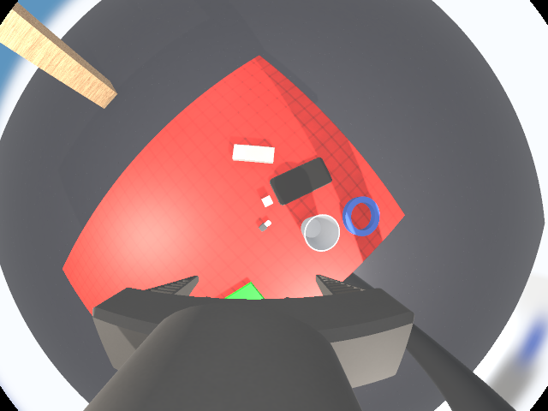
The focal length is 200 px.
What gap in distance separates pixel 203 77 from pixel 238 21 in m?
0.702

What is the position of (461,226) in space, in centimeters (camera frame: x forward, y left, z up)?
(136.5, -180.5, -20.1)

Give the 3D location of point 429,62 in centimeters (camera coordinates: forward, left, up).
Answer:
(136.7, -169.5, 156.4)

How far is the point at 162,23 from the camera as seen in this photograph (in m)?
1.235

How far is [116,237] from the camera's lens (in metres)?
0.504

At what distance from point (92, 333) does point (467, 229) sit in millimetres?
3946

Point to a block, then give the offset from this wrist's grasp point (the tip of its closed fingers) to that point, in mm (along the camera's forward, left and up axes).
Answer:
[267,201], offset (367, 3, 62)

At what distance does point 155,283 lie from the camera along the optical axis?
1.673 ft

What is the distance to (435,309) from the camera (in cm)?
135.0

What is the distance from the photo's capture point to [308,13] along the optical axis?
130.3 centimetres

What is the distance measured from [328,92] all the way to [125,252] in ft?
4.988

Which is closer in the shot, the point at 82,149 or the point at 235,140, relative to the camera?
the point at 235,140

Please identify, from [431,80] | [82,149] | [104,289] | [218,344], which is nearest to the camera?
[218,344]

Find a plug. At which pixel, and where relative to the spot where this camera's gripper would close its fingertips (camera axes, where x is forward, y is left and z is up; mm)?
(265, 225), offset (374, 10, 2)

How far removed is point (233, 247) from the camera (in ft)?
1.713

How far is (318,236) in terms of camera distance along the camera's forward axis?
0.519 meters

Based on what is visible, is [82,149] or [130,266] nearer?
[130,266]

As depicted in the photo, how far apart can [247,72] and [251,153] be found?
0.275 metres

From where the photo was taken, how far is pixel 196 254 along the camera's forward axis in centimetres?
51.7

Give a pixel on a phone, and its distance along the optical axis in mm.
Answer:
(300,181), 523 mm

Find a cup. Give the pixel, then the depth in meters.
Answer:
(320, 232), 0.524 meters
